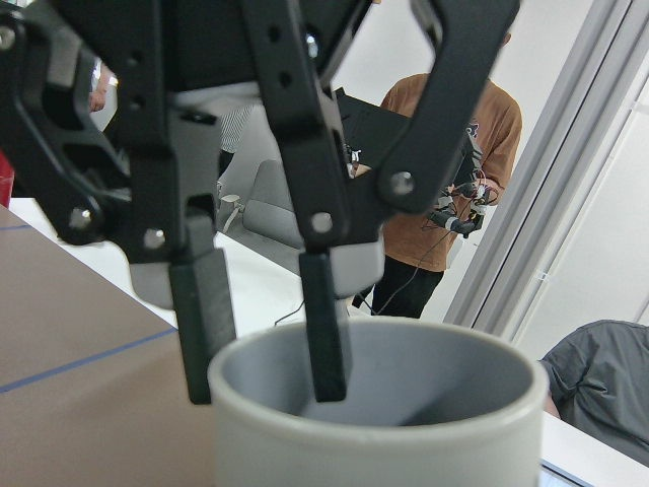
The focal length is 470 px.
Which object has the greater depth, the point at x=480, y=271 or the point at x=32, y=78? Reply in plain English. The point at x=480, y=271 is more distant.
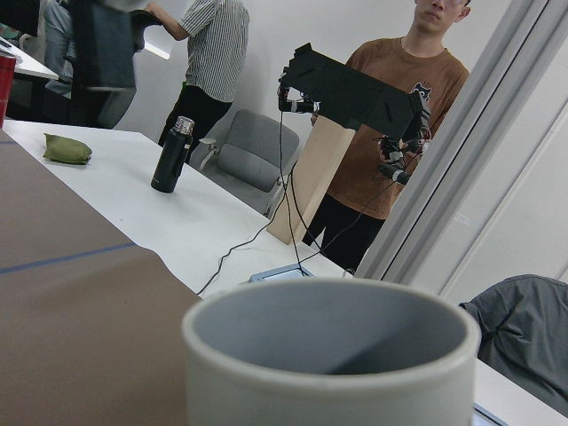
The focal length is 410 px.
Which object has the greater depth, the point at x=188, y=147 or the point at x=15, y=204? Reply in plain English. The point at x=188, y=147 is more distant.
